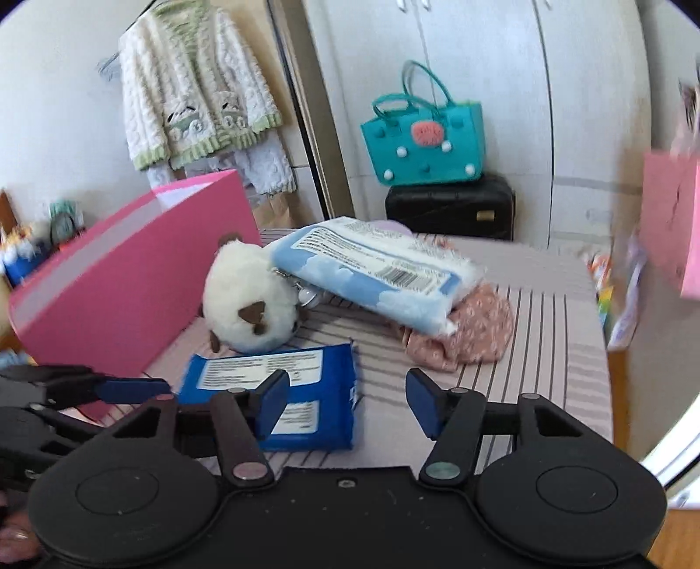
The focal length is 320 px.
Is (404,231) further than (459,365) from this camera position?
Yes

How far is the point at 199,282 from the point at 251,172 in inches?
44.32

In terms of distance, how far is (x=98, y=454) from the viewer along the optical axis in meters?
0.049

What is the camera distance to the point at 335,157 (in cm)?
129.7

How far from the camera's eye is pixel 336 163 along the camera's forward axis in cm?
131.6

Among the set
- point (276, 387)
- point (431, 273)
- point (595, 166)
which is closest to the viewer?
point (276, 387)

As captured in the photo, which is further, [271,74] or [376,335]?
[271,74]

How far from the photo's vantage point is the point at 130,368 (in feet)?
0.813

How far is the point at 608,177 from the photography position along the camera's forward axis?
700 mm

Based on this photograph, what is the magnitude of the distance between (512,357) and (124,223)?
50.6cm

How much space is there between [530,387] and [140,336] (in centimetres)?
31.5

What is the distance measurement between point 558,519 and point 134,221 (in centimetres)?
53.9

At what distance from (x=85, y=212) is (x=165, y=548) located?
1.696m

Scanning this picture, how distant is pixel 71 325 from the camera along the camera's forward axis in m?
0.191

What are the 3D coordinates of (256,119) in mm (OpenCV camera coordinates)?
(-329, -682, 1036)

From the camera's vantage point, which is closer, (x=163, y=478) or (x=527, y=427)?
(x=163, y=478)

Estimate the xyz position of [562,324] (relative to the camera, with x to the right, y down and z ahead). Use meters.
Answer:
(0.165, 0.016, 0.208)

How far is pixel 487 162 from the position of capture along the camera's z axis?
0.877 metres

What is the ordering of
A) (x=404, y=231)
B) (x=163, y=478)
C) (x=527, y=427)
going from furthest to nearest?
(x=404, y=231) > (x=527, y=427) > (x=163, y=478)

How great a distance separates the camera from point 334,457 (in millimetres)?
172

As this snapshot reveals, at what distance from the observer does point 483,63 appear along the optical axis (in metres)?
0.681

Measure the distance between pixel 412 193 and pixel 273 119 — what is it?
0.635 metres

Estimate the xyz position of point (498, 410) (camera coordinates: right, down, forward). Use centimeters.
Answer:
(4.4, 3.1, 8.3)
